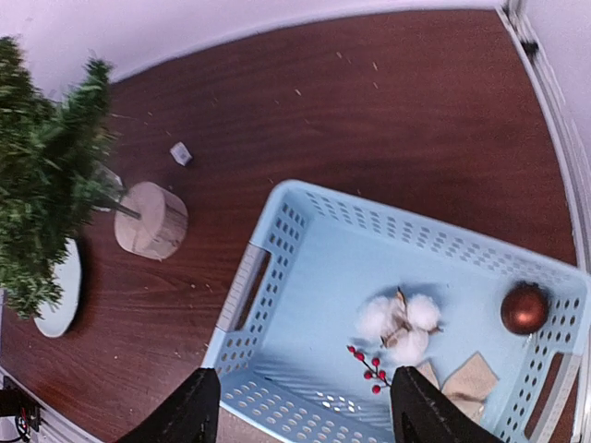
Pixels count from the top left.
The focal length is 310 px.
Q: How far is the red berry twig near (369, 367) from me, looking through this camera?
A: 0.273 m or so.
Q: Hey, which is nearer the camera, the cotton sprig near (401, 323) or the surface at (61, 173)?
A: That would be the surface at (61, 173).
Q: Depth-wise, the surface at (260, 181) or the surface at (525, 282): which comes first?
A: Closer: the surface at (525, 282)
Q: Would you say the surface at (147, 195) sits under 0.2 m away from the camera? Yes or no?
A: no
